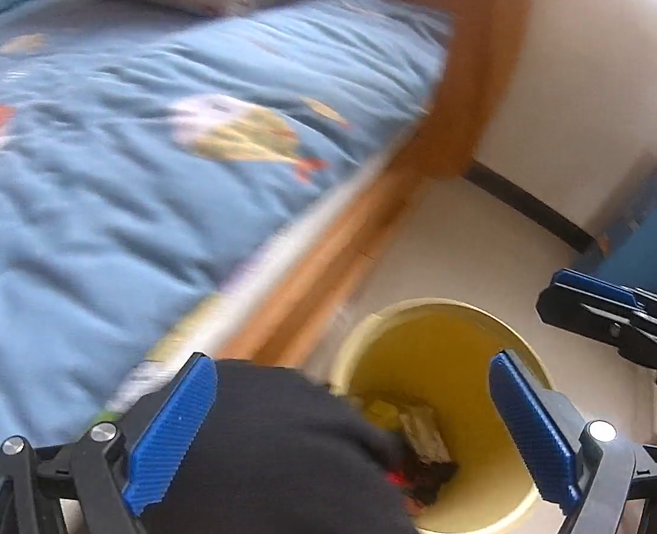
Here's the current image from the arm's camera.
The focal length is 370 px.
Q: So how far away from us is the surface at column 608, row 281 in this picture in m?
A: 0.832 m.
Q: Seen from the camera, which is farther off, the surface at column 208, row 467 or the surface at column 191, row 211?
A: The surface at column 191, row 211.
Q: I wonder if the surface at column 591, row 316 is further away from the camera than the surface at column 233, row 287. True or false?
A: False.
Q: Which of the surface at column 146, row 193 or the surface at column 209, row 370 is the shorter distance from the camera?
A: The surface at column 209, row 370.
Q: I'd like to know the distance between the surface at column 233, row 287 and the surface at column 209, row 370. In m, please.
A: 0.163 m.
